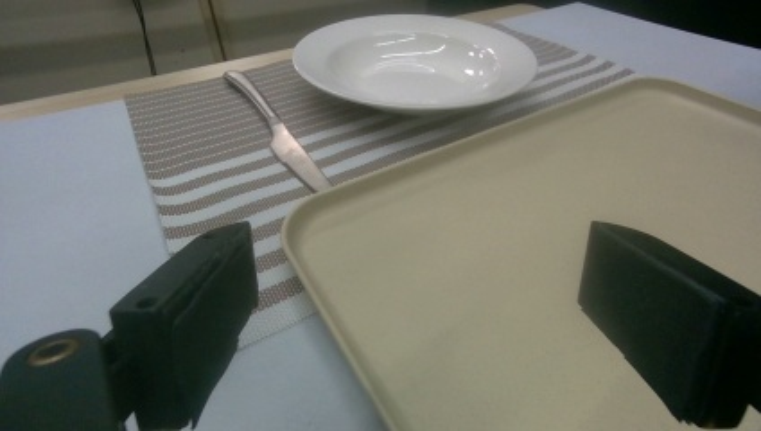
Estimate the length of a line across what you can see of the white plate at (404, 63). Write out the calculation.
Actual size ≈ 20.0 cm
Edge pixels: (295, 63), (535, 63)
Size in pixels = 535 - 295 = 240 px
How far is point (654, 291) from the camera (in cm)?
7.2
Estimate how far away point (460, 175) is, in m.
0.26
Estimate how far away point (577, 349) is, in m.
0.17
